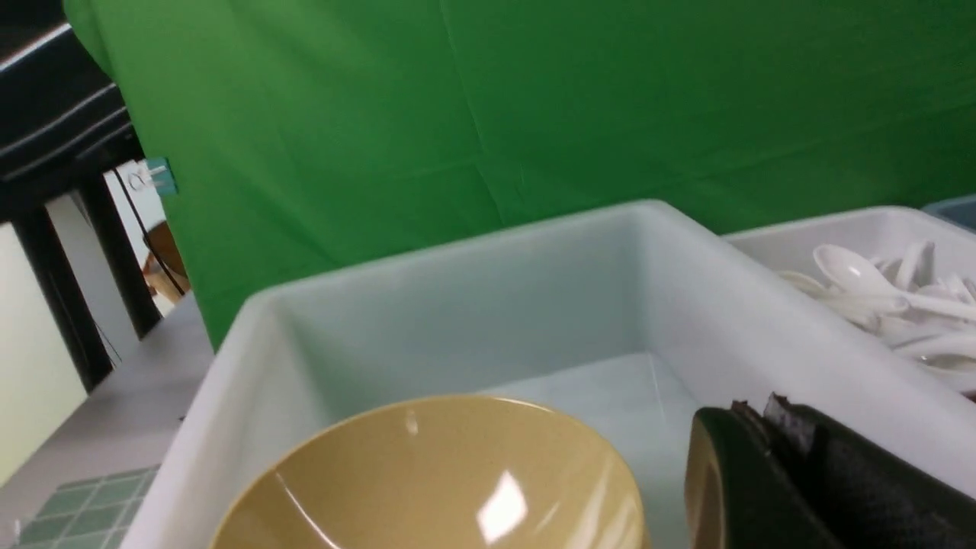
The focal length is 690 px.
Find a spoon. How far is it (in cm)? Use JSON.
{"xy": [849, 269], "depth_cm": 64.1}
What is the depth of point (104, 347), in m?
1.267
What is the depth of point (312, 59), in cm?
62.5
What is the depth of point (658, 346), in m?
0.681
